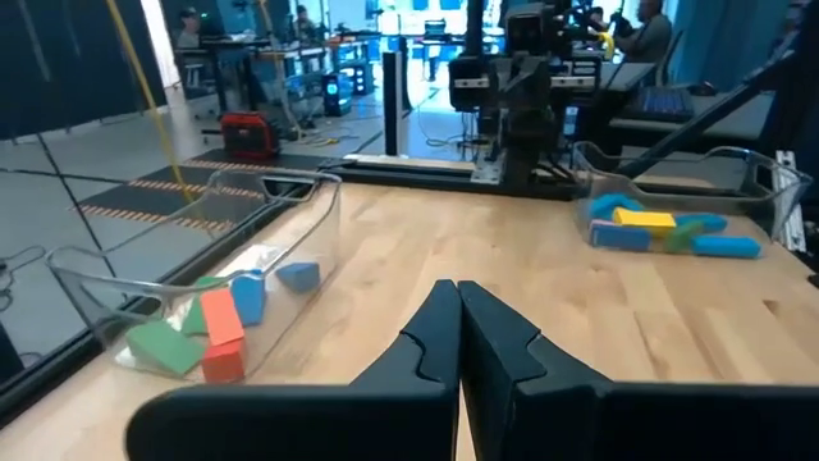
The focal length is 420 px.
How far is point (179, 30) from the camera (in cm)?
436.8
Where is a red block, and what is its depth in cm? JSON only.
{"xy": [223, 359], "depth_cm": 34.2}
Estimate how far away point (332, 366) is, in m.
0.365
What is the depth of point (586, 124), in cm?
104.2
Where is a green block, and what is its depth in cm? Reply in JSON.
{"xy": [160, 346], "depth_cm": 35.6}
